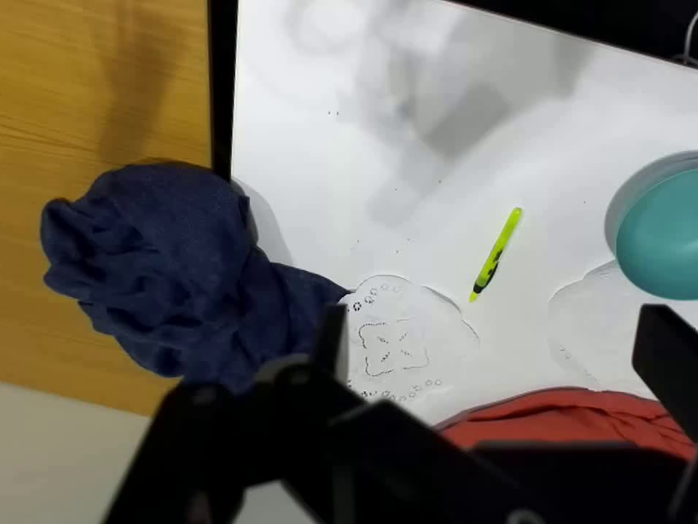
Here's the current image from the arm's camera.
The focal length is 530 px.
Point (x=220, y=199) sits 67.9 cm from the camera.
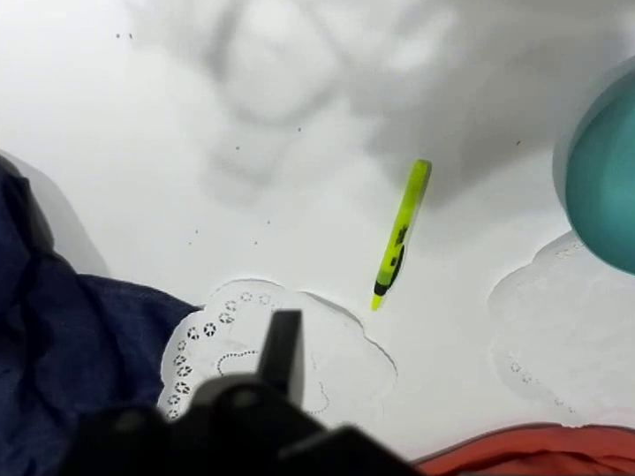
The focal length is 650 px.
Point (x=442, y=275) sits 57.9 cm from the camera.
